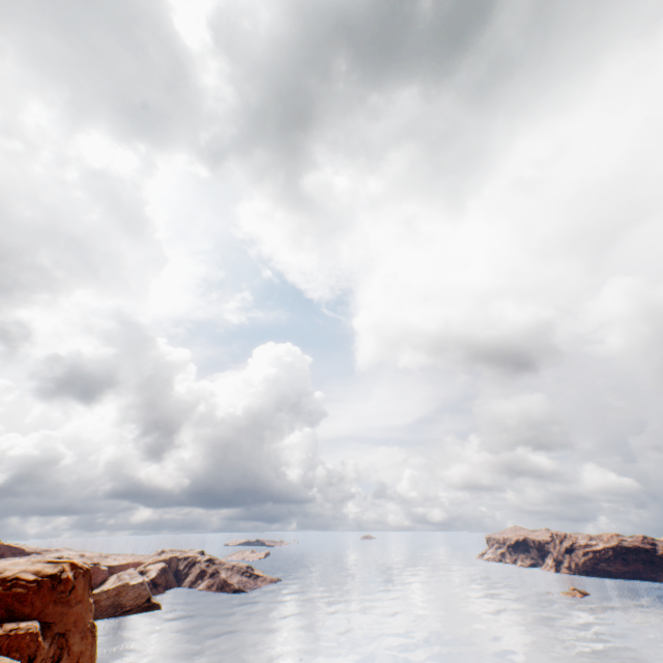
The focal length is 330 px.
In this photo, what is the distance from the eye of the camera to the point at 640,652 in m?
64.2

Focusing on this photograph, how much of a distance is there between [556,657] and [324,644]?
4444cm

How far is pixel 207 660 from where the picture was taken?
62281 millimetres

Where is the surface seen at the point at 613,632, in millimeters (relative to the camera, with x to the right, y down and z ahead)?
(63495, 67689, 74562)

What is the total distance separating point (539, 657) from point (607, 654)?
13887 millimetres

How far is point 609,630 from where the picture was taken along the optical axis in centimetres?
7581

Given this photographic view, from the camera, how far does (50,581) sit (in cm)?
3588

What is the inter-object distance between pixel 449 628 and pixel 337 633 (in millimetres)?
26588

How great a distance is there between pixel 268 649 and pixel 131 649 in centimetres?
2830

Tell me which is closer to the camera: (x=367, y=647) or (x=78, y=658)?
(x=78, y=658)

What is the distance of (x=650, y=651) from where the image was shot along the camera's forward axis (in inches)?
2549

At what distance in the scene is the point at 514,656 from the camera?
62969 mm

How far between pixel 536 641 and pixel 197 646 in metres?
70.8

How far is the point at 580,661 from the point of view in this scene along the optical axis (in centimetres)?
6053

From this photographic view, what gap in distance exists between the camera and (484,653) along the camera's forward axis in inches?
2534

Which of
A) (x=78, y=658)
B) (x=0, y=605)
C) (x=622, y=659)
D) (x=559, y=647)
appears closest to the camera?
(x=0, y=605)

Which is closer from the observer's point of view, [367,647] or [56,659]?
[56,659]

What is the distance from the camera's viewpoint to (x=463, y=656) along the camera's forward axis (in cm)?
6316

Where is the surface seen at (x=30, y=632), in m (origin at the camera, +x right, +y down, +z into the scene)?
(-28.20, 28.20, 31.06)

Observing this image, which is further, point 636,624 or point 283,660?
point 636,624

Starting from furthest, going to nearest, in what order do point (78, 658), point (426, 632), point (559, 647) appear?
point (426, 632), point (559, 647), point (78, 658)

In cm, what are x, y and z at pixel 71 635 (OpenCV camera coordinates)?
(-2874, 3368, 3672)

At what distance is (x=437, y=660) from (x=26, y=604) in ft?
219
